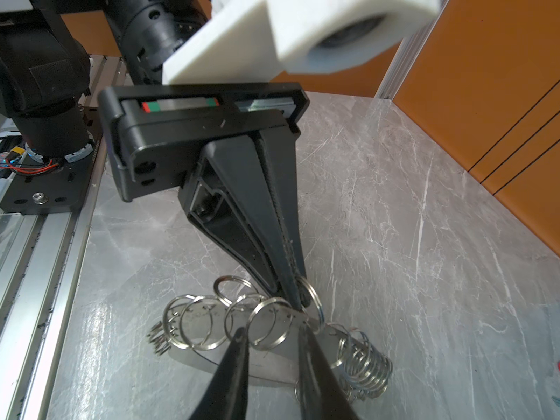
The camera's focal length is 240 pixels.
[request] Depth check: is point column 144, row 63 in front of point column 123, row 269 from the camera's point of view? (Y/N)
[reply] Y
[request] Point column 70, row 114 vs point column 133, row 106, which is nearer the lens?
[reply] point column 133, row 106
[request] What's the distance to point column 58, row 340 from the camera position?
[reply] about 0.193 m
[request] distance camera point column 33, row 159
[reply] about 0.276 m
